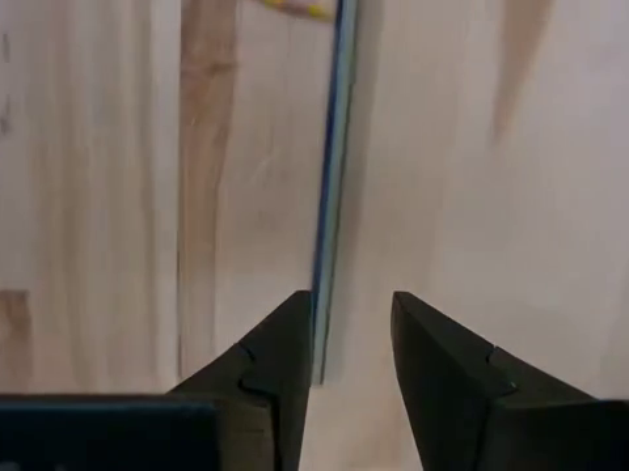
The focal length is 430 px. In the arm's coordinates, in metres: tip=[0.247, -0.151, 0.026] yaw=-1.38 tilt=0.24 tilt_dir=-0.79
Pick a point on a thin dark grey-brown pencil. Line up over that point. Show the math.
Thin dark grey-brown pencil: pixel (330, 185)
Spot straight below the gripper: (324, 266)
Error right in the picture: about 0.002 m
Error up in the picture: about 0.029 m
Picture right, in the arm's axes = (cos(yaw), sin(yaw)) = (cos(-1.38), sin(-1.38)) = (0.190, -0.982)
Picture up, in the arm's axes = (-sin(yaw), cos(yaw)) = (0.982, 0.190)
Move = error right * picture right + error up * picture up = 0.002 * (0.190, -0.982) + 0.029 * (0.982, 0.190) = (0.029, 0.004) m
Target = tip + move = (0.247, -0.151) + (0.029, 0.004) = (0.276, -0.147) m
Distance to move = sqrt(0.029^2 + 0.004^2) = 0.029 m
Lined up before moving (within 0.02 m)? 0.029 >= 0.02, so no
